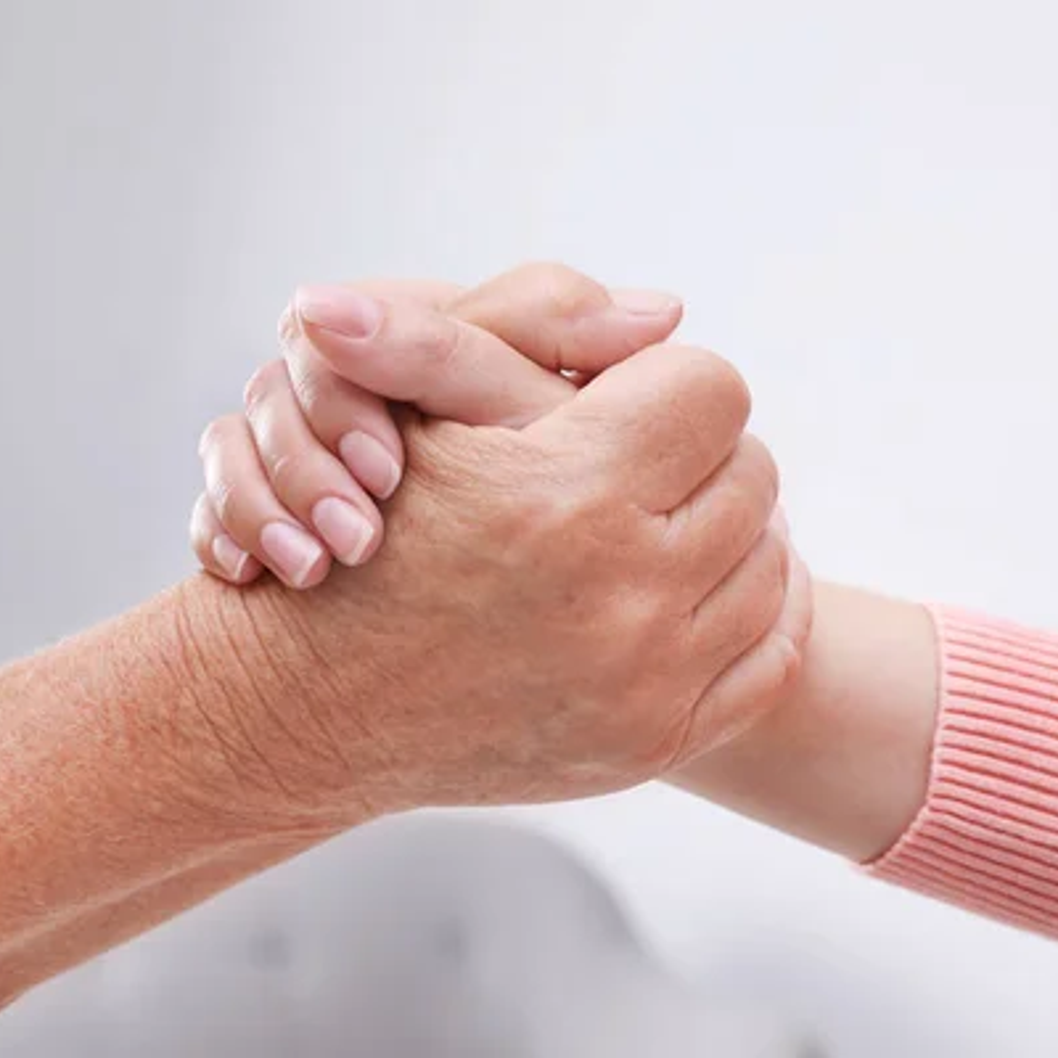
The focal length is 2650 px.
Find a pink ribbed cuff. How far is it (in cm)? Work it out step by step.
Position in the image: (1032, 781)
Edge pixels: (1032, 929), (1035, 633)
Apparent size = √((1035 − 1032)² + (929 − 633)²) = 296 px
Real size ≈ 7.3 cm
Depth = focal length × real size / apparent size = 2650 × 7.3 / 296 = 65.4 cm
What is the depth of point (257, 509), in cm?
57.7
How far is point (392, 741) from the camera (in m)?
0.588
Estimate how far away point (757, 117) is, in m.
0.851
